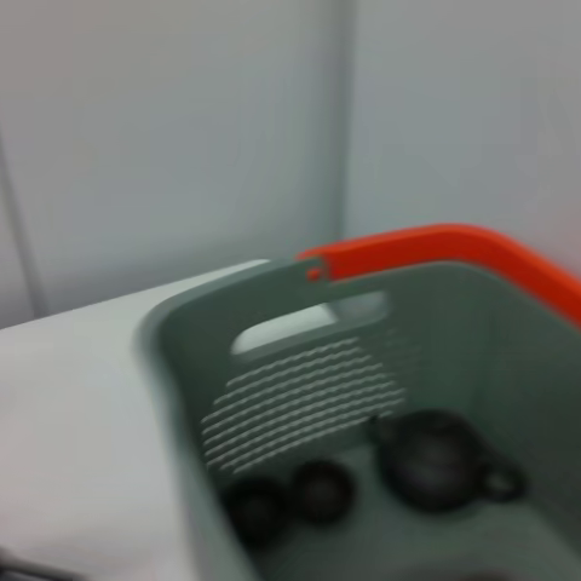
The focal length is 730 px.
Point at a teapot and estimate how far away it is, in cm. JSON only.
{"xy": [435, 462], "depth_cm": 51.2}
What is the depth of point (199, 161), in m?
0.737
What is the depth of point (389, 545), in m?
0.512
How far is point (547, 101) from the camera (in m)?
0.488
